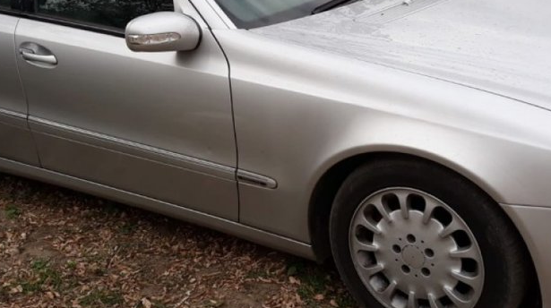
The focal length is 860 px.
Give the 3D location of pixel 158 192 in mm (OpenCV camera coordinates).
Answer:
(-502, 166, 3656)

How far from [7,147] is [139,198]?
870 millimetres

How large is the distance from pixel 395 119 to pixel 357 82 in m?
0.20

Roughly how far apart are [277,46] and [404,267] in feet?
2.99

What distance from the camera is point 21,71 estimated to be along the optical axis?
3.87m

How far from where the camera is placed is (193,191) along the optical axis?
3.51m

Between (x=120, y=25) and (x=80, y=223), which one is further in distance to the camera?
(x=80, y=223)

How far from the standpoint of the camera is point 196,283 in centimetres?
363

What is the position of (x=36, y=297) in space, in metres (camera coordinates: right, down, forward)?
(-1.01, 0.60, 3.60)

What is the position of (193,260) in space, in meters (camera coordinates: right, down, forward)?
(-0.37, 0.47, 3.81)

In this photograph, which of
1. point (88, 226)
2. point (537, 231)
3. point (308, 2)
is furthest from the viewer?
point (88, 226)

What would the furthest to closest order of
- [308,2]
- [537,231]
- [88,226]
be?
[88,226] > [308,2] > [537,231]

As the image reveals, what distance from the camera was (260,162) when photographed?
3.21m

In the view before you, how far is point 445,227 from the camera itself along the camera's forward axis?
2.86 m

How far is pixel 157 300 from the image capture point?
3533 millimetres

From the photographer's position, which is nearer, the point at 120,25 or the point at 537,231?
the point at 537,231

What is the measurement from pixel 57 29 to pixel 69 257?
3.43 ft

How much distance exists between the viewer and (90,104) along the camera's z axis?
3.66 metres

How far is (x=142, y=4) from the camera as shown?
350cm

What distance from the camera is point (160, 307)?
348cm

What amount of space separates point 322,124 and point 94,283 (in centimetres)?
134

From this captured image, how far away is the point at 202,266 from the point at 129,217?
2.21 ft
